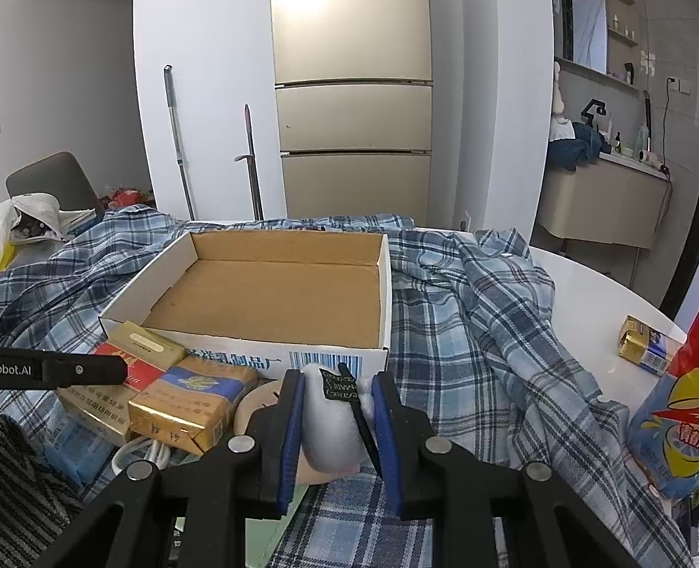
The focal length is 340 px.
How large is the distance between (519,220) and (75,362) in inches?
56.85

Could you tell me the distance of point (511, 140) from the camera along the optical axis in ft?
3.567

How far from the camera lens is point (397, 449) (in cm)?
7.4

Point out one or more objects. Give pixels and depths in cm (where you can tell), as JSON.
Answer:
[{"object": "black tag", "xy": [342, 386], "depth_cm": 11.2}, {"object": "white soft toy", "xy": [335, 427], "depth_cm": 9.9}, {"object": "small gold carton", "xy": [646, 350]}, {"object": "red carton", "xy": [136, 369], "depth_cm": 18.7}, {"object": "white table", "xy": [605, 305], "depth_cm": 32.1}]

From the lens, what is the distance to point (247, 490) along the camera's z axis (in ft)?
0.200

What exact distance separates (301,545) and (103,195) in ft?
11.309

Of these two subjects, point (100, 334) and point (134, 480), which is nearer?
point (134, 480)

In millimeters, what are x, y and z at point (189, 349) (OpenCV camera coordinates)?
(-118, 48, 227)

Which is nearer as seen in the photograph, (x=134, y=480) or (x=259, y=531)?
(x=134, y=480)

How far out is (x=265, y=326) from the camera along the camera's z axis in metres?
0.291

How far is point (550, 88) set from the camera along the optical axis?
0.950 meters

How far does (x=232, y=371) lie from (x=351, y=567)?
14.7cm

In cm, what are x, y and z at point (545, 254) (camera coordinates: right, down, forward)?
(27.7, -4.3, 42.0)

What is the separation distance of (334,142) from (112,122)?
277.4 centimetres

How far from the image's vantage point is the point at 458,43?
124.4 centimetres

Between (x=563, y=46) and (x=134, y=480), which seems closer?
(x=134, y=480)

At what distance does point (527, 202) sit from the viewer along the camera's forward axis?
1214 mm

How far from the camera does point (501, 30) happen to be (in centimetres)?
86.4
